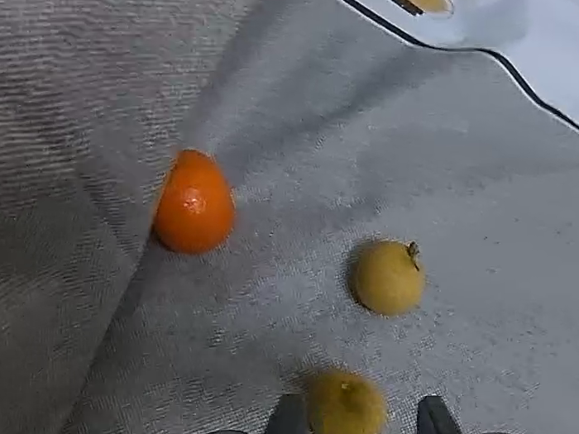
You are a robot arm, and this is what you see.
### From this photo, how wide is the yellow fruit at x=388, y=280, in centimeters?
approximately 2.9 cm

